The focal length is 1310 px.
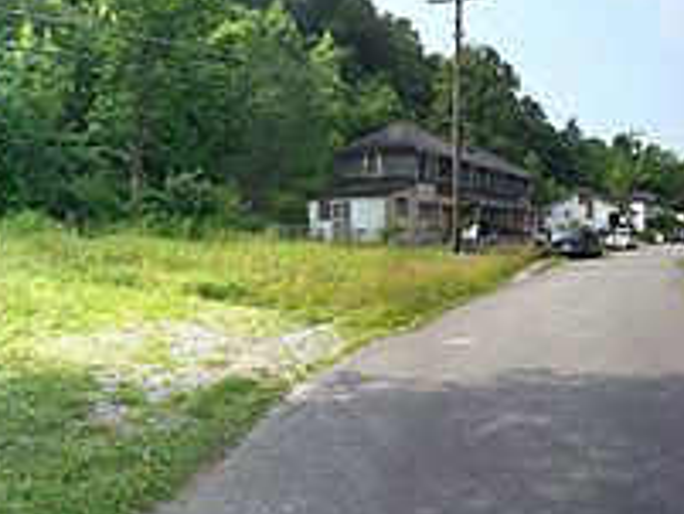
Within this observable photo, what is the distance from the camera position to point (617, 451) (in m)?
6.58

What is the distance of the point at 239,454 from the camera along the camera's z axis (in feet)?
22.6

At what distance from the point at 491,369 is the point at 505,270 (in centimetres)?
1705

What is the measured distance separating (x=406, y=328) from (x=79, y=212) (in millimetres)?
28799

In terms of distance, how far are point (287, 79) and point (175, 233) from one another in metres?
12.8

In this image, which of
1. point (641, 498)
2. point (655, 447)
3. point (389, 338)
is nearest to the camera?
point (641, 498)

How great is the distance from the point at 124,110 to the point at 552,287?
24.7 metres

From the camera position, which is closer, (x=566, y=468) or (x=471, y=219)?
(x=566, y=468)

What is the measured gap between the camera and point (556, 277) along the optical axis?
2696 centimetres

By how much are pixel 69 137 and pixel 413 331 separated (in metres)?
30.5

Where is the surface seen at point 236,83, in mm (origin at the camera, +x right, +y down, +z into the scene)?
(-3710, -6233, 47295)

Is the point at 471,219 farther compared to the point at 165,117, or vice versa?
the point at 471,219

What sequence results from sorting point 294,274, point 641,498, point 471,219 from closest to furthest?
1. point 641,498
2. point 294,274
3. point 471,219

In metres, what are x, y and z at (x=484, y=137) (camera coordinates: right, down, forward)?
(8.61, -7.07, 77.30)

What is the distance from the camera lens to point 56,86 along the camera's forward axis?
43.4 m

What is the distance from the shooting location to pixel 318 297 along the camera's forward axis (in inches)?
709

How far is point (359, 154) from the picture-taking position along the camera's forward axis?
55726mm

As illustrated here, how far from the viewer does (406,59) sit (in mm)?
77652

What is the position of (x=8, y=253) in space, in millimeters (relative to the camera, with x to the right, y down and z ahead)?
(-6000, -57, 24073)

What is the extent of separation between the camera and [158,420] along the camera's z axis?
314 inches

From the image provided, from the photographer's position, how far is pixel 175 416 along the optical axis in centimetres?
809

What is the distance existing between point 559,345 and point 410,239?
33.8m

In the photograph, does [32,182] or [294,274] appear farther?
[32,182]
